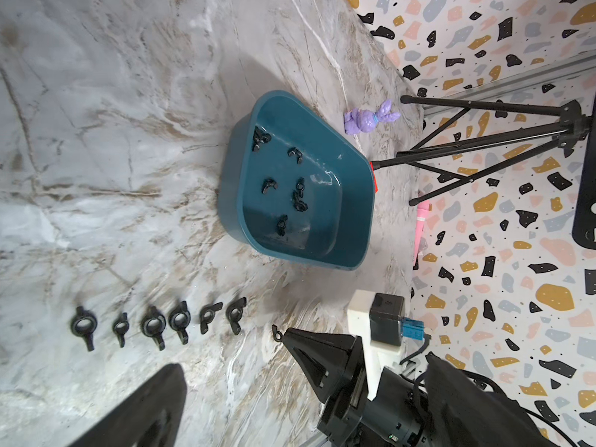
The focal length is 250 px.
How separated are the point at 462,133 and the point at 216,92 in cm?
71.6

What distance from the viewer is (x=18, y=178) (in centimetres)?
18.1

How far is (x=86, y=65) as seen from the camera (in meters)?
0.208

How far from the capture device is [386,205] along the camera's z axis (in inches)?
22.49

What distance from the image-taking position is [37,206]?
0.615ft

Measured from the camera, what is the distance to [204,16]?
0.274 metres

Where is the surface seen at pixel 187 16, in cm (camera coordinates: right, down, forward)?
(-11.0, -19.2, 26.1)

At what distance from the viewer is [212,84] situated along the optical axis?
0.916 ft

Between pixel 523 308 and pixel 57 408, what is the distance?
32.15 inches

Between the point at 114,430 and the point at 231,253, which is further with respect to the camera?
the point at 231,253

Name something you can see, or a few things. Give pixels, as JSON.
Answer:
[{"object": "storage box", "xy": [229, 193]}]

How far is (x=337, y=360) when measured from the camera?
24.4 centimetres

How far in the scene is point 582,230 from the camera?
0.391 metres

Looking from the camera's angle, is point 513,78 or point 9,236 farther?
point 513,78

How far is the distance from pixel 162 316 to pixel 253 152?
0.193m

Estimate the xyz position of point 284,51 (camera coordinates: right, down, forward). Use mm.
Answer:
(-18, -218, 351)

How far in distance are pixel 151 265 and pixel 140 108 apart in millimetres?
133

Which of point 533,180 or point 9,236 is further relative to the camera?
point 533,180
